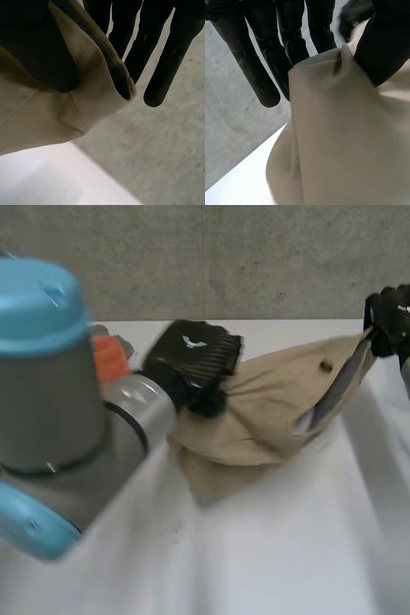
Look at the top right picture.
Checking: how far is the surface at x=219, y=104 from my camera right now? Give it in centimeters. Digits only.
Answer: 61.5
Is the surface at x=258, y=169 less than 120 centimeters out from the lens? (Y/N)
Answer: Y
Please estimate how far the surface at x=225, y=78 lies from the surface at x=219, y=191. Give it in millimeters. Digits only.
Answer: 384
